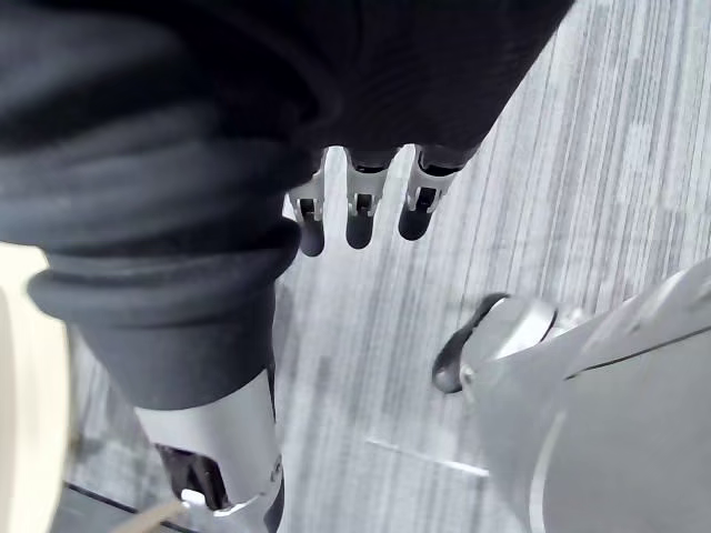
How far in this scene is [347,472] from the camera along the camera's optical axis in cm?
59.6

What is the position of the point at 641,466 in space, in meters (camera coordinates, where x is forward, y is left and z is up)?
(0.145, -0.130, -0.082)

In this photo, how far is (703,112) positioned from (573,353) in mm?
624

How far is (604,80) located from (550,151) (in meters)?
0.149

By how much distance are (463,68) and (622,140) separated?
68.0 centimetres

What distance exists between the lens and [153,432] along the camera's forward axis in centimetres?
6.3

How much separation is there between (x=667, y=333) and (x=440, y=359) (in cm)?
43.8

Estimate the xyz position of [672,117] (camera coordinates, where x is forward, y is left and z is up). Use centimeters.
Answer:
(53.2, -53.2, 26.5)

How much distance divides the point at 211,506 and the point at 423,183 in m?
0.128

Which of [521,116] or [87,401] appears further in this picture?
[87,401]

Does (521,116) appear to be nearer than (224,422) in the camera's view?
No

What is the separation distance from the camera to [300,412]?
2.051ft

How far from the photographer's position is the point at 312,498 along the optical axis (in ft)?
1.991

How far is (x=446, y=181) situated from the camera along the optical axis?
0.450 ft

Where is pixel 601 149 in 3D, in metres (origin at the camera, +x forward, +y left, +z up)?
(0.552, -0.424, 0.217)

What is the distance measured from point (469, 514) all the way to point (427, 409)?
0.576 ft

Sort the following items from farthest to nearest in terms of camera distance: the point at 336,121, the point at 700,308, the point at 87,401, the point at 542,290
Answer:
the point at 87,401 > the point at 542,290 > the point at 700,308 > the point at 336,121

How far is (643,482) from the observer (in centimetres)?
14.2

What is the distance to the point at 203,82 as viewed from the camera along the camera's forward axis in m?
0.039

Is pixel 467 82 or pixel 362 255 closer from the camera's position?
pixel 467 82

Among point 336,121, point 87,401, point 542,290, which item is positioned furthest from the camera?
point 87,401

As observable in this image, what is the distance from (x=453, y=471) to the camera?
1.826 feet

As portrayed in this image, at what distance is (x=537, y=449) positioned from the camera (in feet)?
0.684
